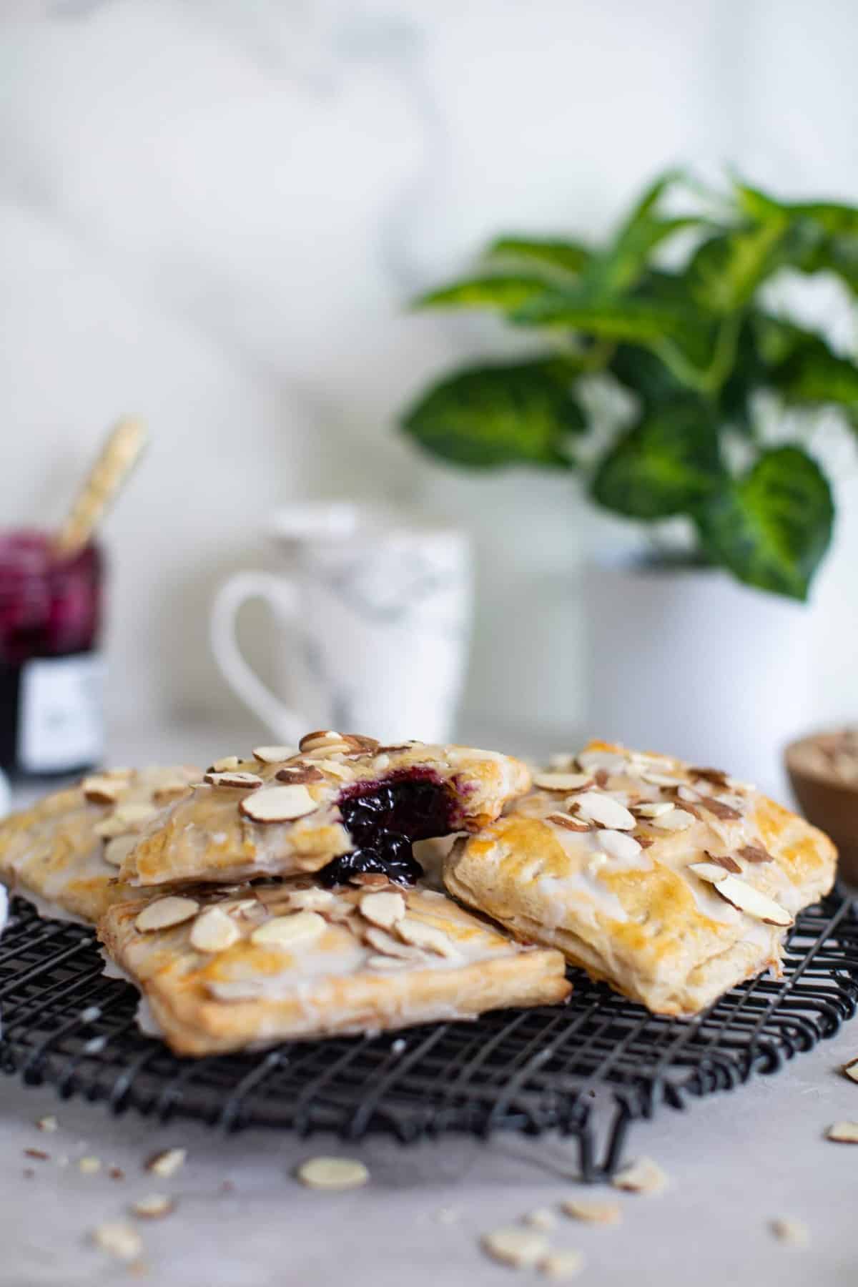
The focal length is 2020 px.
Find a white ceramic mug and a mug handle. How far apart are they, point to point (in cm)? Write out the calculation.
White ceramic mug: at (355, 625), depth ≈ 80.9 cm
Mug handle: at (236, 658), depth ≈ 83.8 cm
Difference across the image ≈ 5.2 cm
Depth difference = 83.8 − 80.9 = 2.9 cm
Distance = √(difference across the image² + depth difference²) = √(5.2² + 2.9²) = 6.0 cm
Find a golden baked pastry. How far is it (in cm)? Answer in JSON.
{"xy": [318, 962], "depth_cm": 53.8}
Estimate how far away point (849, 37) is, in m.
0.846
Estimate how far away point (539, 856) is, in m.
0.570
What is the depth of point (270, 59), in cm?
85.5
